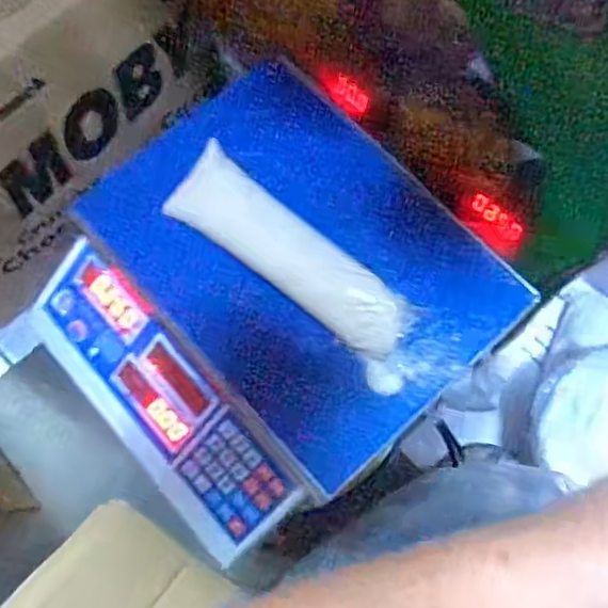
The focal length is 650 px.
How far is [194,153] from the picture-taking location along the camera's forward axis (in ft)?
1.644

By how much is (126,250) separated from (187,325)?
78 millimetres

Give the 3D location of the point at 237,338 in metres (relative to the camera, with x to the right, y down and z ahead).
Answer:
(-0.051, 0.027, 0.494)

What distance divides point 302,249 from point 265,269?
0.033m

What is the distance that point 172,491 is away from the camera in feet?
1.700

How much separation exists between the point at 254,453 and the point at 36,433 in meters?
0.540

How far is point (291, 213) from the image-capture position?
0.501 metres

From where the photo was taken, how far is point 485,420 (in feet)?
2.793

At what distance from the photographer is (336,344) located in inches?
18.99

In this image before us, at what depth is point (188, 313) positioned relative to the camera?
1.642ft

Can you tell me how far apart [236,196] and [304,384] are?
0.503 ft

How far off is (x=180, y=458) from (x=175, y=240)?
0.173m

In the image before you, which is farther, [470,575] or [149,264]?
[149,264]

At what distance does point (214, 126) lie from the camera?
0.502 meters

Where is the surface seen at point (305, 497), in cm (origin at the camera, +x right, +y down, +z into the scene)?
(0.1, 14.1, 47.1)

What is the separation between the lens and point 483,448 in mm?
846

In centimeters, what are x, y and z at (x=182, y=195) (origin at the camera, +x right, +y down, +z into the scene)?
(-9.4, -8.4, 49.9)

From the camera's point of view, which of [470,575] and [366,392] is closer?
[470,575]

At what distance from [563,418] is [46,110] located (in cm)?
64.8

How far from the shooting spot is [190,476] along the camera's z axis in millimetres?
511

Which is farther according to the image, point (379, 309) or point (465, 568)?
point (379, 309)
